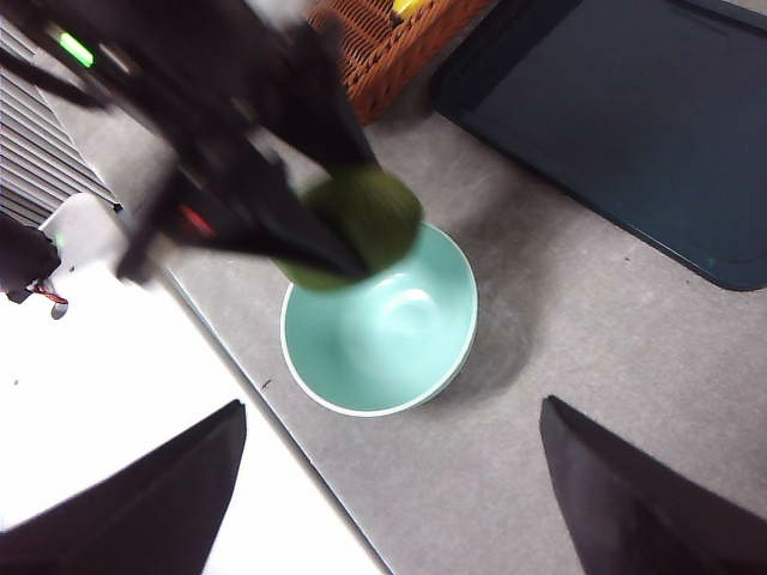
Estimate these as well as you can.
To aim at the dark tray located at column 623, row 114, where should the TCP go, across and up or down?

In the plane at right angles to the fingers, the tool must move to align with the dark tray located at column 623, row 114 by 14.9 centimeters to the right and 4.8 centimeters up.

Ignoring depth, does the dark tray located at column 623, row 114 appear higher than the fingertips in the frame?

Yes.

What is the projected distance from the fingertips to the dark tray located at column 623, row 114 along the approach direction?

Ignoring sideways offset, the dark tray located at column 623, row 114 is ahead of the fingertips along the gripper's pointing direction by 26.4 centimeters.

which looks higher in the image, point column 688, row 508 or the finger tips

In the image, the finger tips appear higher than point column 688, row 508.

